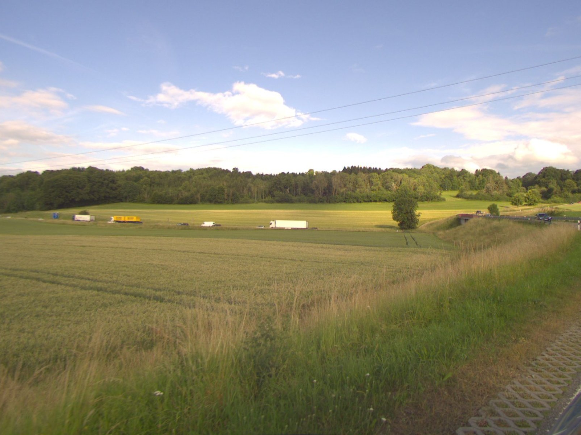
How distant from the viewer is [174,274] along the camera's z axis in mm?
27325

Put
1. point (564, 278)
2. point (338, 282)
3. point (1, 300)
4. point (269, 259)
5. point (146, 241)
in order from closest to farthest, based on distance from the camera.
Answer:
1. point (564, 278)
2. point (1, 300)
3. point (338, 282)
4. point (269, 259)
5. point (146, 241)

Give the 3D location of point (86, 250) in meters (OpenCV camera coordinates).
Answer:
(-24.06, 3.74, 43.42)

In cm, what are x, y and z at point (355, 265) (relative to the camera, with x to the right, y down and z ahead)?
(634, 449, 3487)

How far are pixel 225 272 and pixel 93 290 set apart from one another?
34.1 feet

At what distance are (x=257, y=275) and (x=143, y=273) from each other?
8341 mm

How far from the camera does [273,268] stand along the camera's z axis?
32432 millimetres

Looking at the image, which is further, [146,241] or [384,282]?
[146,241]

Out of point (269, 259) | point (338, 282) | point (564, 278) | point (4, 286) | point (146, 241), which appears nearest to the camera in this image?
point (564, 278)

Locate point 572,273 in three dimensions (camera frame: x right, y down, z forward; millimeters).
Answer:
(7191, 1368, 8946)

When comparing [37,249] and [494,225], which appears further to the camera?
[494,225]

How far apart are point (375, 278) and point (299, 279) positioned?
5961 millimetres

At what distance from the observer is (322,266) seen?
111 ft

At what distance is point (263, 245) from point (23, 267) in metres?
35.9

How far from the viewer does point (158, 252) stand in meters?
41.7

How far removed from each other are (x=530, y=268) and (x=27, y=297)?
2215cm

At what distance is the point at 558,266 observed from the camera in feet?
32.8

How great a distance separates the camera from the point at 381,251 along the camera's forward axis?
54.5 m

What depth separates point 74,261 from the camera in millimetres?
33384

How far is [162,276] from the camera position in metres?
26.2

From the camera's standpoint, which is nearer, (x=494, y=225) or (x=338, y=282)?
(x=338, y=282)

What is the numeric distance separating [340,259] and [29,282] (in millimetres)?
28984

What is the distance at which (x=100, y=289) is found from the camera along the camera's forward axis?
73.1ft
